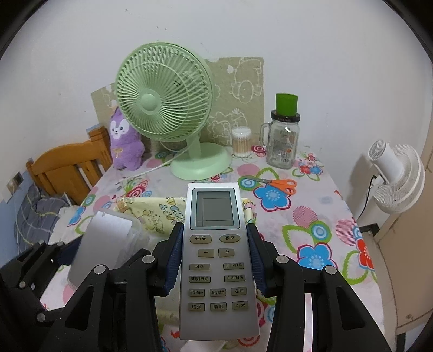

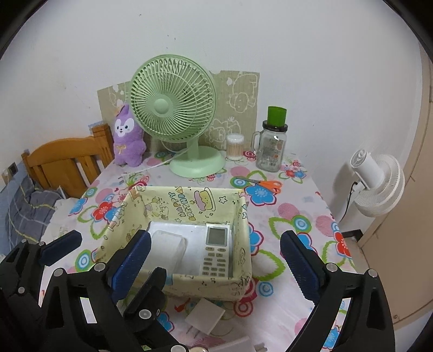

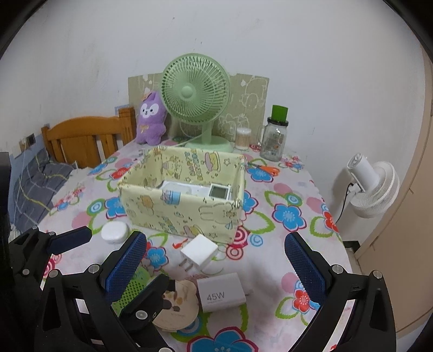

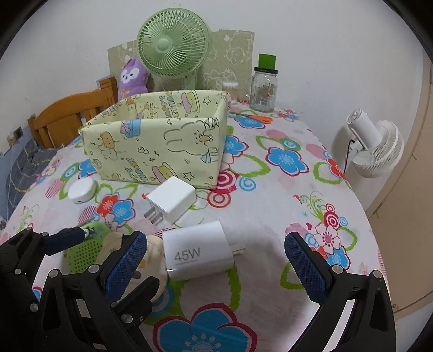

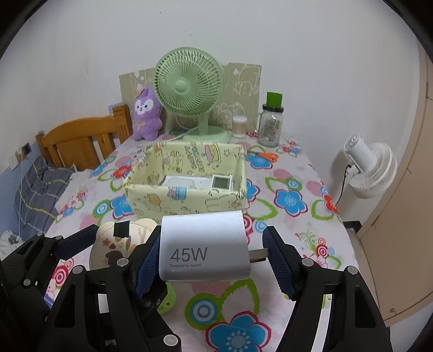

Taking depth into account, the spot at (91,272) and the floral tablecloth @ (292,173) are 46.4cm apart.
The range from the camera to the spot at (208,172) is 37.7cm.
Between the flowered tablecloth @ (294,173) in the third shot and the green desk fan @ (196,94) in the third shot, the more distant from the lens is the flowered tablecloth.
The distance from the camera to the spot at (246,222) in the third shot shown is 31.1cm.
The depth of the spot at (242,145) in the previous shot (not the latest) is 30.4cm.
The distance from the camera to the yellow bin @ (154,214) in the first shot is 23.6cm.
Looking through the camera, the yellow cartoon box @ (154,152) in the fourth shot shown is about 17.8cm away.
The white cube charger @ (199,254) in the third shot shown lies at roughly 22.6cm from the camera.
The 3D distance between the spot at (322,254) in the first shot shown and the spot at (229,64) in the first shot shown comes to 49.7cm.
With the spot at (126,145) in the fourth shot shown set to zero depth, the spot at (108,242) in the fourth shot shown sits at -3.7cm.
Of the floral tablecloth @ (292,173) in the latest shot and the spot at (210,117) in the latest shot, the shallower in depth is the floral tablecloth @ (292,173) in the latest shot.
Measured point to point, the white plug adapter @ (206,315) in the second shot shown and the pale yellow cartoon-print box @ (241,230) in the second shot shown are 12.9cm apart.
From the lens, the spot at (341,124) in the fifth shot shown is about 57.2cm away.
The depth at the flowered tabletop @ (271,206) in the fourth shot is 19.9cm.
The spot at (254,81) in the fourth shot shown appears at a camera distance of 41.4cm.
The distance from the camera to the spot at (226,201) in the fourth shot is 20.5cm.
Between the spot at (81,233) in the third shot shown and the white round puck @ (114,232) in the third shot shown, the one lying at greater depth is the white round puck @ (114,232) in the third shot shown.
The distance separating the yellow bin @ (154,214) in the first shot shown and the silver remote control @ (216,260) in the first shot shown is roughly 16.9cm.
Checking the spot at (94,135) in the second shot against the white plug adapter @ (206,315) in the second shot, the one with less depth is the white plug adapter @ (206,315) in the second shot.
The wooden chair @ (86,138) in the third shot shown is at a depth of 70.0cm.
